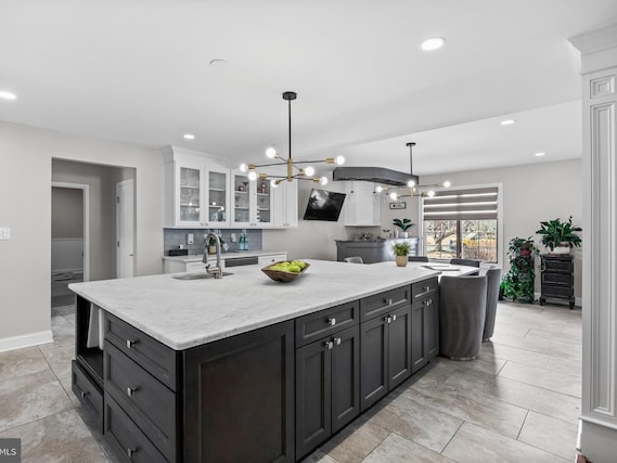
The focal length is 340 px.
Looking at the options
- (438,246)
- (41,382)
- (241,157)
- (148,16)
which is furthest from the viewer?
(438,246)

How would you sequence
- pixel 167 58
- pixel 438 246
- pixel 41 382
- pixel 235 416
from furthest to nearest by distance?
1. pixel 438 246
2. pixel 41 382
3. pixel 167 58
4. pixel 235 416

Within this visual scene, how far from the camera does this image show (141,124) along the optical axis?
144 inches

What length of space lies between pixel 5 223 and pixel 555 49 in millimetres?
5146

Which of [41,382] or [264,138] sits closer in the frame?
[41,382]

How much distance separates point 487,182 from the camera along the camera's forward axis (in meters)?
6.78

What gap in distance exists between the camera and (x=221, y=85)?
8.96ft

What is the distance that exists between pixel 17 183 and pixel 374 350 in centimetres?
411

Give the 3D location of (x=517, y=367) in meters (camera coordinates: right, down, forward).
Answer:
(1.91, 1.24, 3.17)

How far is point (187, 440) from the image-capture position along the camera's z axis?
1.22 meters

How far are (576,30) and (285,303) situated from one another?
2256mm

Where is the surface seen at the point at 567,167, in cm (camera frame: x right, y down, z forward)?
(442, -109, 597)

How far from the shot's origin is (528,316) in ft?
16.6

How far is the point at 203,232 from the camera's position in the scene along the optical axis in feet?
17.5

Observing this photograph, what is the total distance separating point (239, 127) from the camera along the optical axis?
12.7 ft

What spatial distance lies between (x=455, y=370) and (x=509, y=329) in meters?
1.82

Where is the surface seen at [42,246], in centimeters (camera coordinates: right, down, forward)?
(-310, 18, 377)

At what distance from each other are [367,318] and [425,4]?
1.80 m

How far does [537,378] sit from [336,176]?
4.49m

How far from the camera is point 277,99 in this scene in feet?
9.99

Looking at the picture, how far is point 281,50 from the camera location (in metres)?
2.21

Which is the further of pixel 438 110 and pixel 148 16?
pixel 438 110

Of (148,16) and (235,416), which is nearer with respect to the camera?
(235,416)
